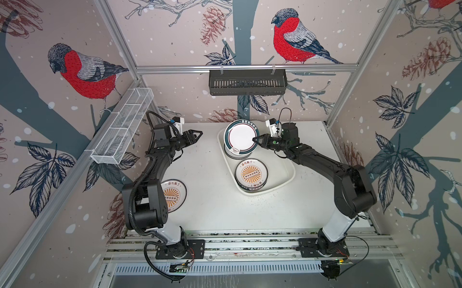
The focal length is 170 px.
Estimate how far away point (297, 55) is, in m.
0.925
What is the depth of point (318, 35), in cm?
85.4
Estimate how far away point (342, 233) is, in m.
0.599
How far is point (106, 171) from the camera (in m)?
0.766
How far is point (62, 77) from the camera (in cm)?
58.5
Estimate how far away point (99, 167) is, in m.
0.732
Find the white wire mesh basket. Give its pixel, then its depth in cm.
(122, 122), 81.2 cm
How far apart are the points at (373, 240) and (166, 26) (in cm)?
135.3
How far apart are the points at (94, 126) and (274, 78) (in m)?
0.869
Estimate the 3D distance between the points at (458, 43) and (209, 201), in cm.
105.2
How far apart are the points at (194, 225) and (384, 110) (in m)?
1.002
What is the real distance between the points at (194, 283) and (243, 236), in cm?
25.8
